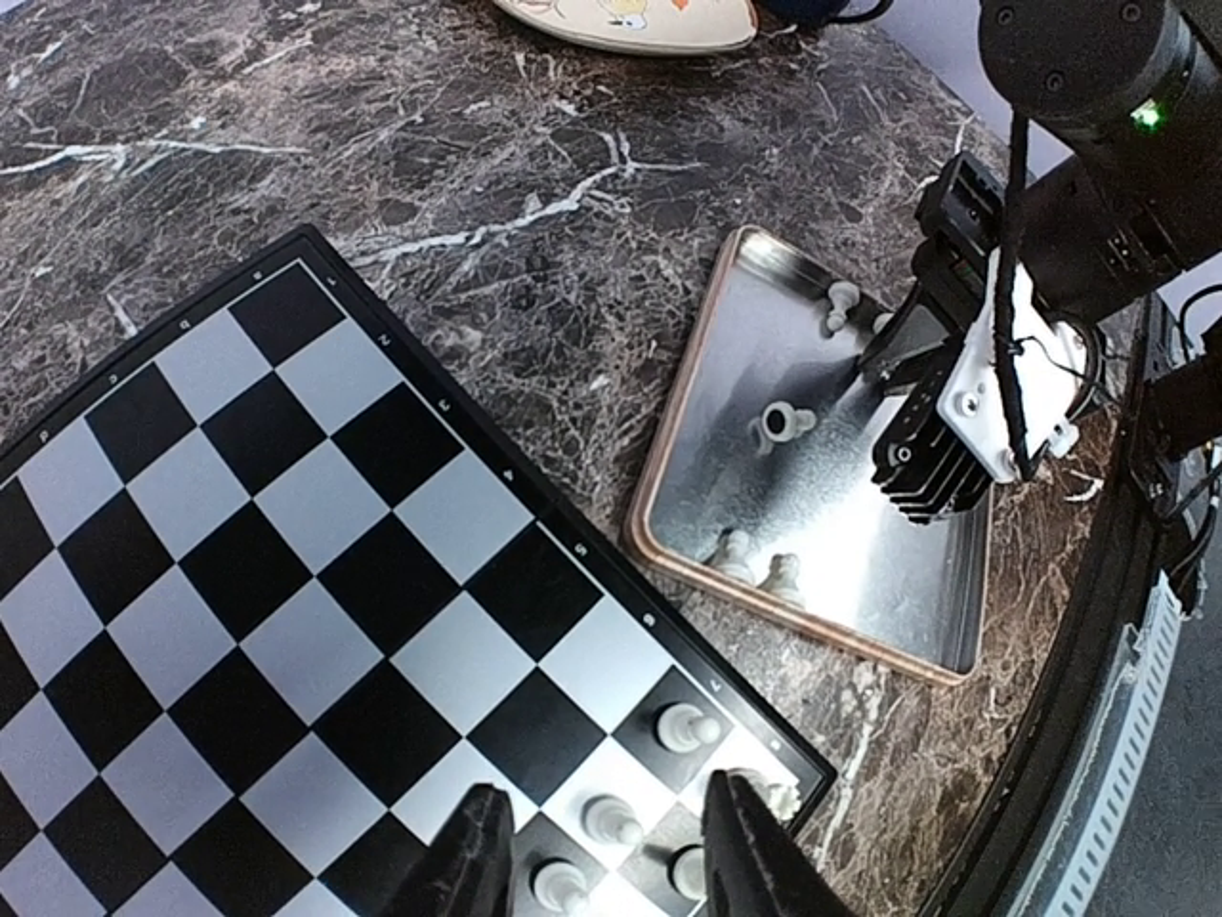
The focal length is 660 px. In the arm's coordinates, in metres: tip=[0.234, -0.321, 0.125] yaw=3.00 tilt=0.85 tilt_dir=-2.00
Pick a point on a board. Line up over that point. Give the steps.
Board: pixel (608, 767)
Going straight down, the gripper lands at: (505, 764)
Offset right in the image: about 0.032 m
Offset up in the image: about -0.002 m
Image right, in the arm's axes = (cos(yaw), sin(yaw)) = (cos(3.00), sin(3.00)) = (-0.990, 0.141)
Image up, in the arm's axes = (-sin(yaw), cos(yaw)) = (-0.141, -0.990)
Move = offset right * image right + offset up * image up = 0.032 * (-0.990, 0.141) + (-0.002) * (-0.141, -0.990) = (-0.031, 0.006) m
Target = tip + move = (0.234, -0.321) + (-0.031, 0.006) = (0.203, -0.315) m
Length of the move = sqrt((-0.031)^2 + 0.006^2) = 0.032 m
Lined up before moving (within 0.02 m)? 0.032 >= 0.02, so no
